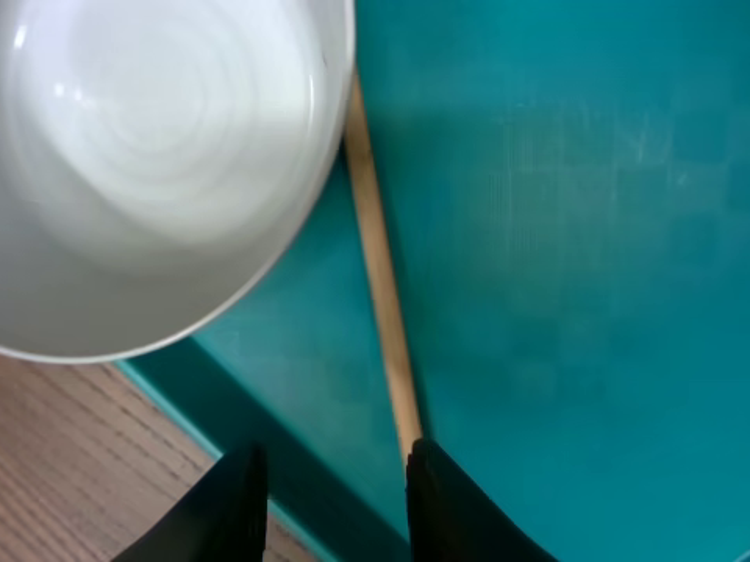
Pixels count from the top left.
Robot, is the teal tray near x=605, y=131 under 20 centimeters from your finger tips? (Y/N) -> Y
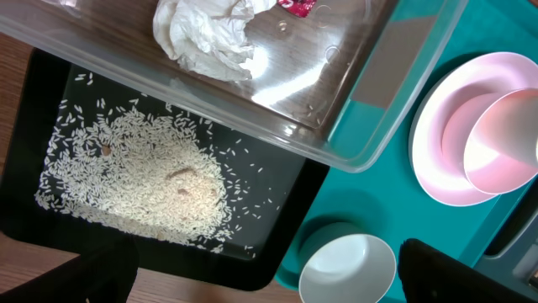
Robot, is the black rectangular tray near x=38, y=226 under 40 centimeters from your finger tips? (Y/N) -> Y
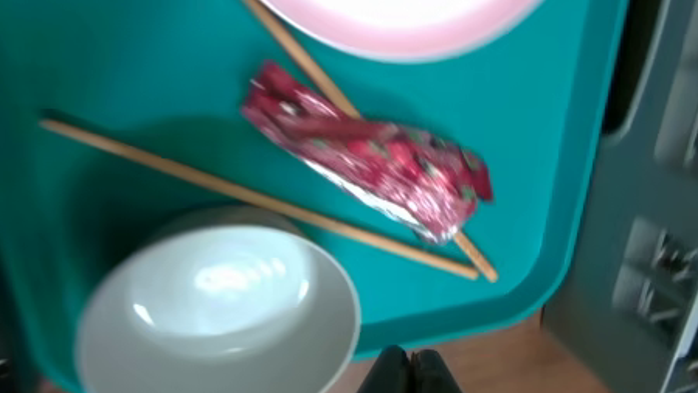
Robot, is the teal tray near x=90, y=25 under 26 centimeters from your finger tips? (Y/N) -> Y
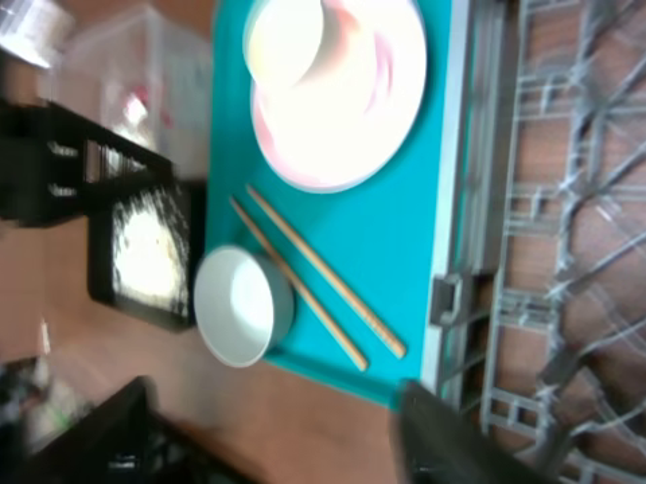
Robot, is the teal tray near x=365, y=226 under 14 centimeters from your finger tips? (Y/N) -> N
